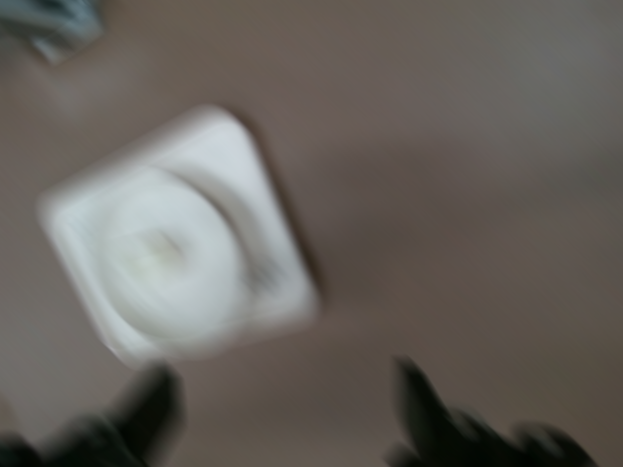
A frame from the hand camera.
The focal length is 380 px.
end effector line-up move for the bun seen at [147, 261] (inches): left by 6.6, up by 0.1
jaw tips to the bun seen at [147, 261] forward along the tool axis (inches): 9.7
